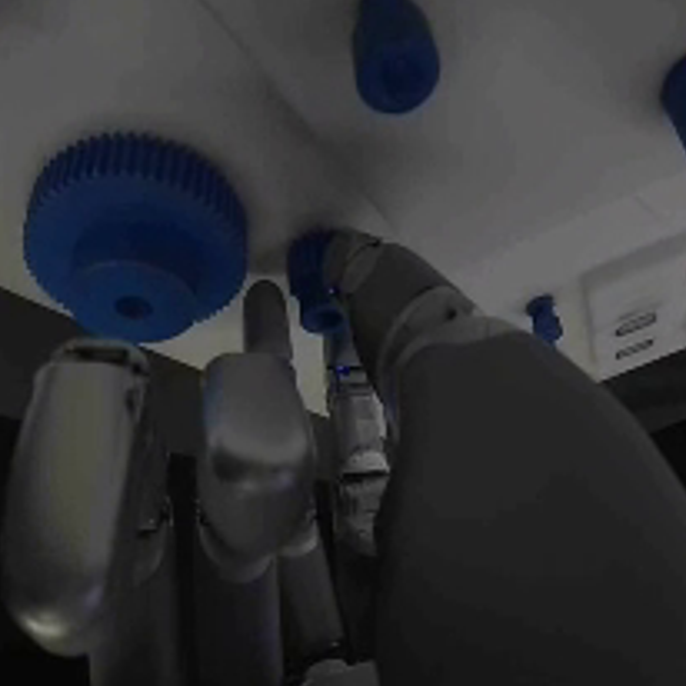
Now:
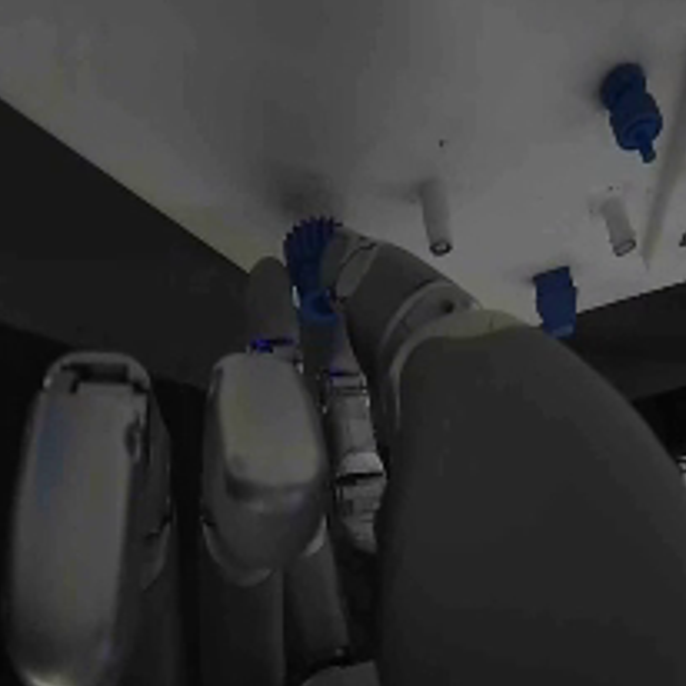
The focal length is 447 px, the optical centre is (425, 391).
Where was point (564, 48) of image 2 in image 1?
[496, 301]
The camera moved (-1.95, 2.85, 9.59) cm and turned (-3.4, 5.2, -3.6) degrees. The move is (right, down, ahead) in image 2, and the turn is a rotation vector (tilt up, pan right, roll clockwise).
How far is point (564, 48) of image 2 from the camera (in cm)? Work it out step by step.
In image 1: (496, 301)
Lens distortion: too large to triangulate
Depth by eye ~ 9.9 cm
